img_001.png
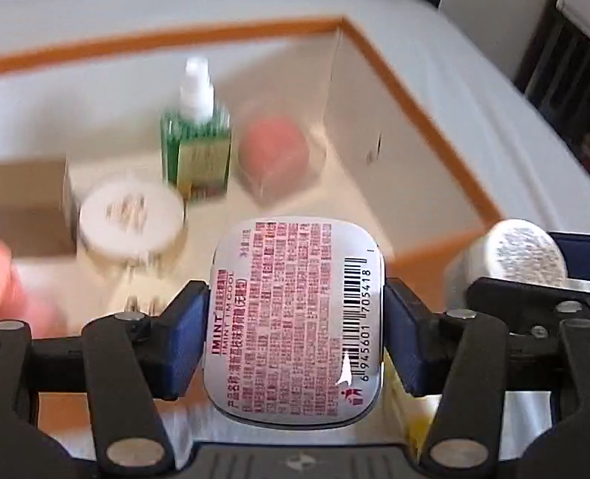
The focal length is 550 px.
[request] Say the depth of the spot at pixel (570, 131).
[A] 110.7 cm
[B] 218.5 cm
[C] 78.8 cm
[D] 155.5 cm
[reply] A
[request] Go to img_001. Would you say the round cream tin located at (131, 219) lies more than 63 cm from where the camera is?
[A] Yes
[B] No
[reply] B
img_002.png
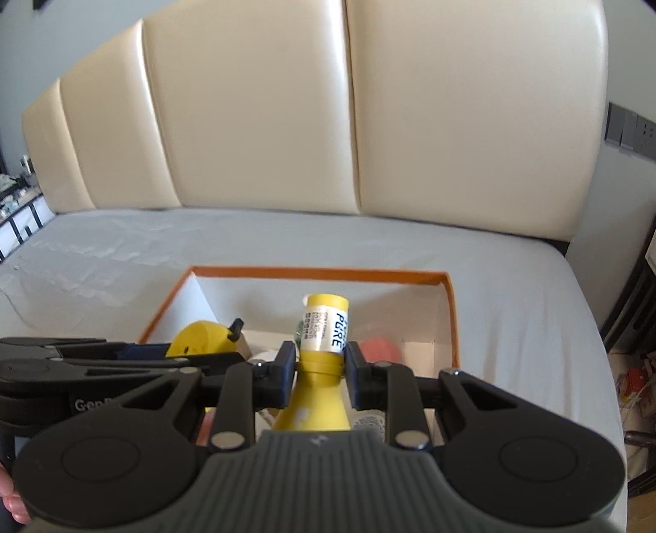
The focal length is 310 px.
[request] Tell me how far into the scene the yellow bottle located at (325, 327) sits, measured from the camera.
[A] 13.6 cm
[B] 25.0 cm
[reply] A
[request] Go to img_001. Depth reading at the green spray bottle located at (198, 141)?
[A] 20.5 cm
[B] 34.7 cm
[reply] B
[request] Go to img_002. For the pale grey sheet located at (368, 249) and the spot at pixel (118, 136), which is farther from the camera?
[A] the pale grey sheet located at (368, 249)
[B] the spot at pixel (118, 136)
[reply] B
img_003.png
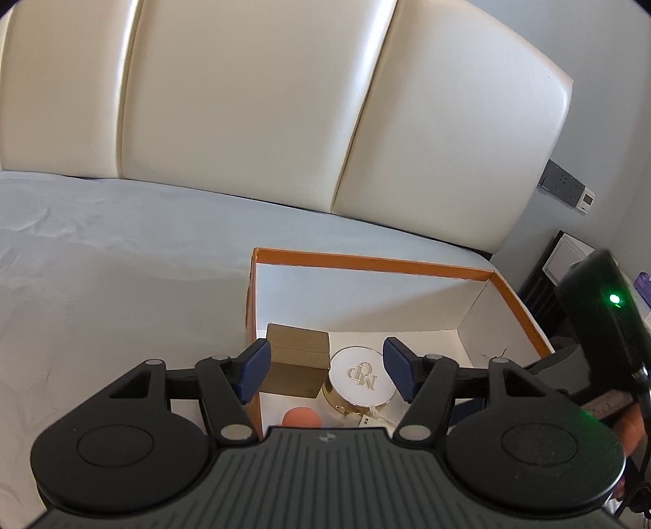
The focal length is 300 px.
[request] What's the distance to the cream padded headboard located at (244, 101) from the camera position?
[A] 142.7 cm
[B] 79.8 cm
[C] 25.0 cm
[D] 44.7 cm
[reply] D
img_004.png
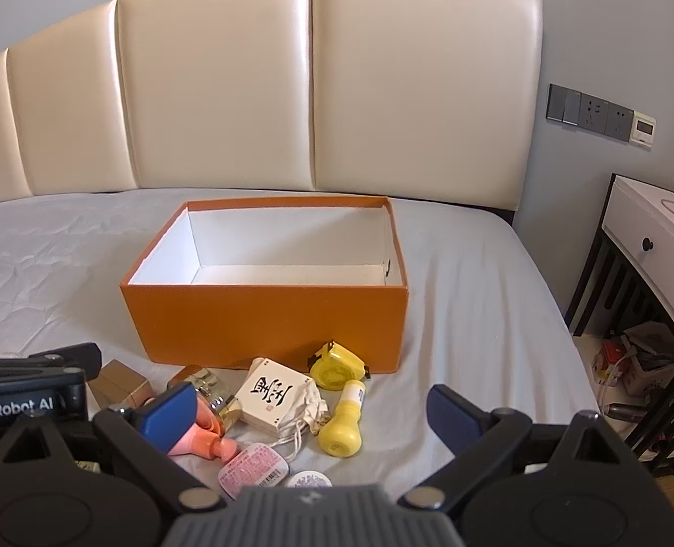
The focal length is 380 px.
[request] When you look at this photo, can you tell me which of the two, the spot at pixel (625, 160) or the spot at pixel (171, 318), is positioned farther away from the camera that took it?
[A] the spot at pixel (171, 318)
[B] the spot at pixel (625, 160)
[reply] B
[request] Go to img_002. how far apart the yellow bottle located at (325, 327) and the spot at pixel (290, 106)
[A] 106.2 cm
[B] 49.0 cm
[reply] B
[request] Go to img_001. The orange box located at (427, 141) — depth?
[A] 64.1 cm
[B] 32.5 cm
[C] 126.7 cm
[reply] B
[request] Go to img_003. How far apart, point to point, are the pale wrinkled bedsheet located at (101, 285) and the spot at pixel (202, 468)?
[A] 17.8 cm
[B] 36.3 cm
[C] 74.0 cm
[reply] B
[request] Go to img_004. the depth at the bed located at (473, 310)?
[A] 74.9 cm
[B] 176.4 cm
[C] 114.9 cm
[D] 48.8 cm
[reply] D
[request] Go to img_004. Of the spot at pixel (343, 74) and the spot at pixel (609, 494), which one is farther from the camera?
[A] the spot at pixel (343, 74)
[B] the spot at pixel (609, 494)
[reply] A
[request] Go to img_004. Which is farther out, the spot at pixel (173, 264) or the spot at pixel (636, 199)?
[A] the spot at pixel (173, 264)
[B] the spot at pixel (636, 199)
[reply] B
